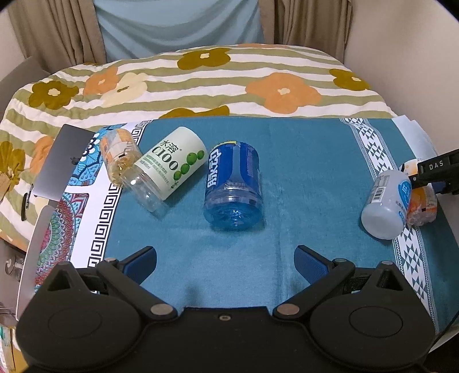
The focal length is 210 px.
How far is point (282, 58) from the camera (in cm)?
85.5
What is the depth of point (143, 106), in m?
0.730
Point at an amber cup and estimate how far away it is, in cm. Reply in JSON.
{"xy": [118, 155], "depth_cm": 25.7}
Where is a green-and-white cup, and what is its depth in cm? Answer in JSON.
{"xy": [169, 166], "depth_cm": 24.5}
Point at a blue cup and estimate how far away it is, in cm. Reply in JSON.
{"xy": [232, 189], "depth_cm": 21.0}
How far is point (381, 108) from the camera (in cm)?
58.3
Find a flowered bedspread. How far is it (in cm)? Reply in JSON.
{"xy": [201, 83], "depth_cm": 77.0}
